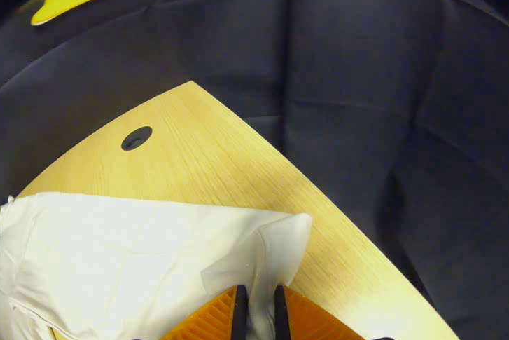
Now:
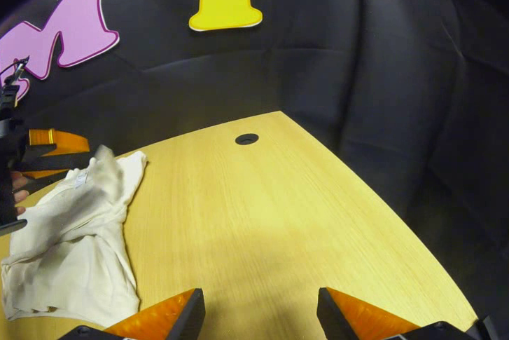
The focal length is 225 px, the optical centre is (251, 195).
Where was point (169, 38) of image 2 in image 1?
[13, 47]
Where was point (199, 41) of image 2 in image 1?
[49, 32]
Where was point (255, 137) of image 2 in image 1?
[148, 131]
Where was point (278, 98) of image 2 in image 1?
[182, 64]
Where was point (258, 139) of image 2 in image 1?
[151, 135]
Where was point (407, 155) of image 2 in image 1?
[384, 114]
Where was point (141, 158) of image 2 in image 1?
[31, 202]
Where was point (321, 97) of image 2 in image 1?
[243, 50]
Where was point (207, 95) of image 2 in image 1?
[81, 91]
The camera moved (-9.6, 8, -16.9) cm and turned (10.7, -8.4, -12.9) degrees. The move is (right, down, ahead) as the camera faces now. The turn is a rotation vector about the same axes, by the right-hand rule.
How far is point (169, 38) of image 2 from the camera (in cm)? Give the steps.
Same point in image 1: (13, 47)
Lens distortion: too large to triangulate
Estimated depth ≈ 35.3 cm
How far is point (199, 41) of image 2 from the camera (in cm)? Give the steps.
Same point in image 1: (49, 32)
Lens distortion: too large to triangulate
Estimated depth ≈ 38.4 cm
